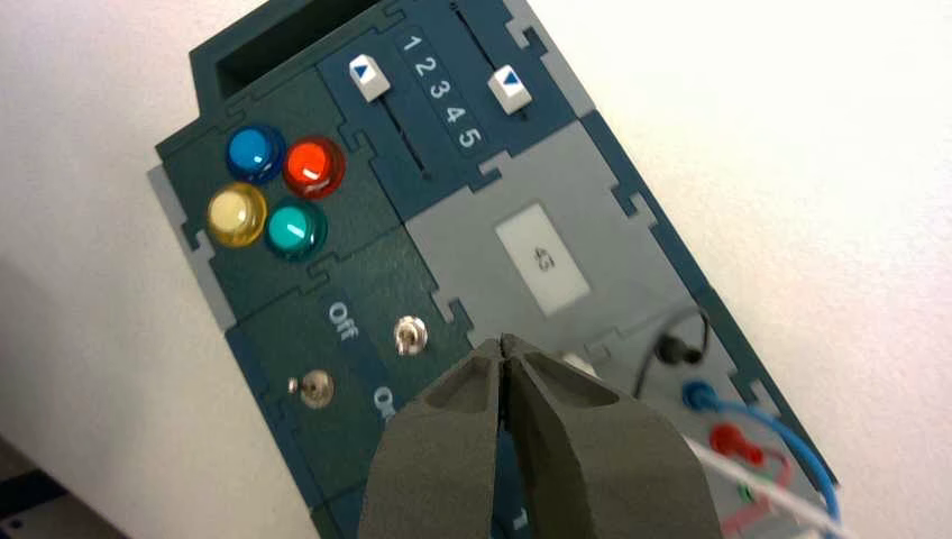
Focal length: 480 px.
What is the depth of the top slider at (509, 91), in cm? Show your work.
Real size ≈ 2.0 cm
Edges: (496, 70), (520, 108)
Size in the image = √((520 - 496)² + (108 - 70)²) = 45 px
Depth = focal length × real size / size in the image = 480 × 2.0 / 45 = 21.3 cm
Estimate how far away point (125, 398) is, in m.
0.34
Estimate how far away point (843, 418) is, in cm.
27.9
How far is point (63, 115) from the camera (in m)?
0.37
